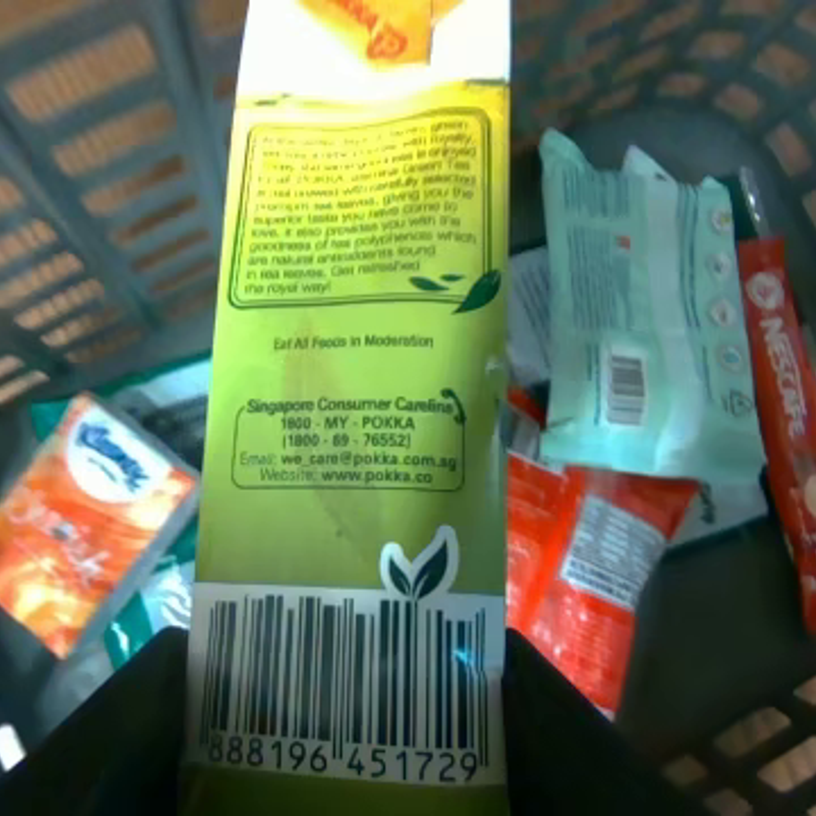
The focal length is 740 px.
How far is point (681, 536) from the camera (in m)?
0.289
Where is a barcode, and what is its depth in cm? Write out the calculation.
Pixel: (345, 676)
Edges: (191, 677), (497, 691)
Size in pixels = √((497 − 191)² + (691 − 677)²) = 306 px
True size ≈ 3.2 cm
Distance from the camera = focal length × true size / size in pixels = 740 × 3.2 / 306 = 7.7 cm
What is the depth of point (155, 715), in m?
0.075
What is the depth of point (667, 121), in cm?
29.9
